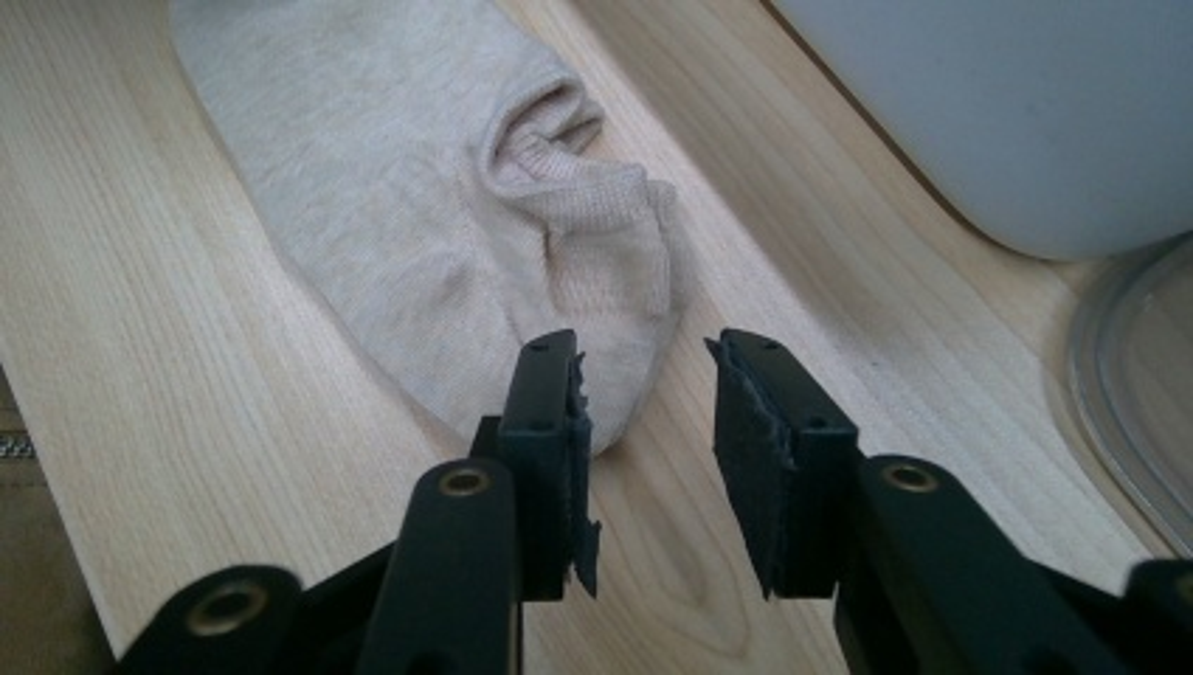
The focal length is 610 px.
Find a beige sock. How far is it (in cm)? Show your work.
Position in the image: (409, 119)
Opposite edges: (315, 287), (570, 71)
Size in the image = √((570 − 315)² + (287 − 71)²) = 334 px
Actual size ≈ 8.7 cm
Distance = focal length × actual size ÷ size in the image = 610 × 8.7 ÷ 334 = 15.9 cm
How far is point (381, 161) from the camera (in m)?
0.16
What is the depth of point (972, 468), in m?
0.14
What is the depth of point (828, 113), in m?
0.16
